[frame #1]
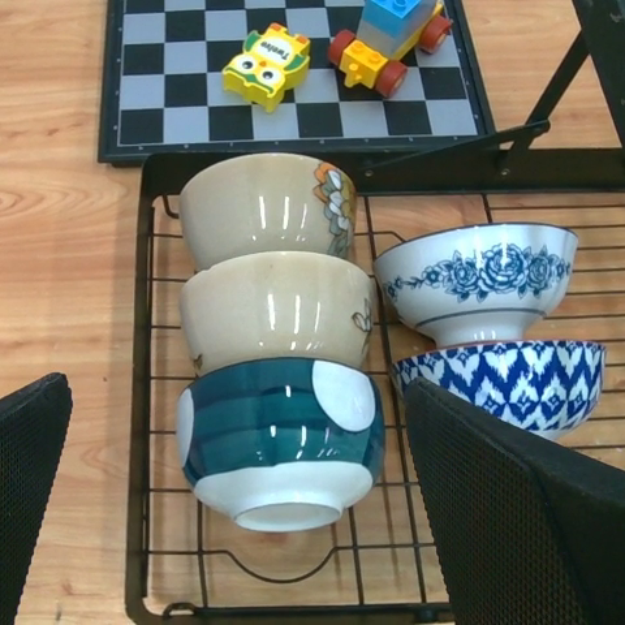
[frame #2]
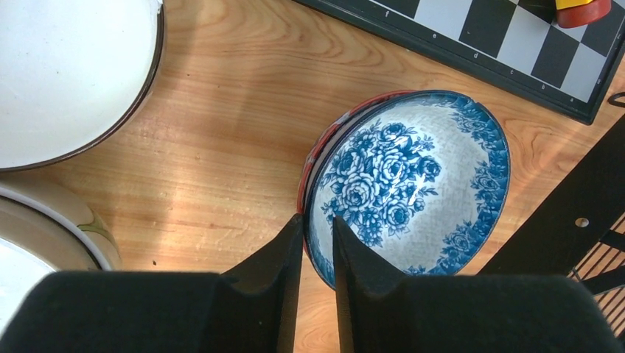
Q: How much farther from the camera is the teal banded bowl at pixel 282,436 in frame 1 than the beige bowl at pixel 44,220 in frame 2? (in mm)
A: 143
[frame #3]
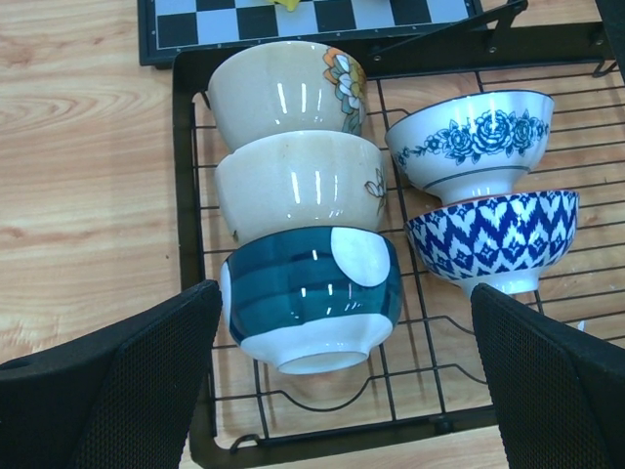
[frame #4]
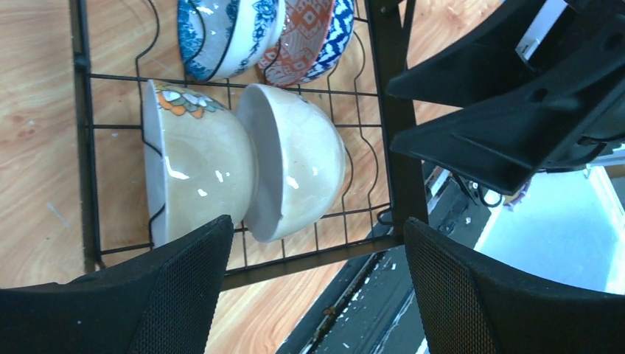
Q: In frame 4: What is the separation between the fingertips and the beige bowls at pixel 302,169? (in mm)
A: 52
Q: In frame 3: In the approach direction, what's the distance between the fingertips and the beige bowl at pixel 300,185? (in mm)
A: 93
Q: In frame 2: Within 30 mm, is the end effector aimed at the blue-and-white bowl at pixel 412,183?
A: no
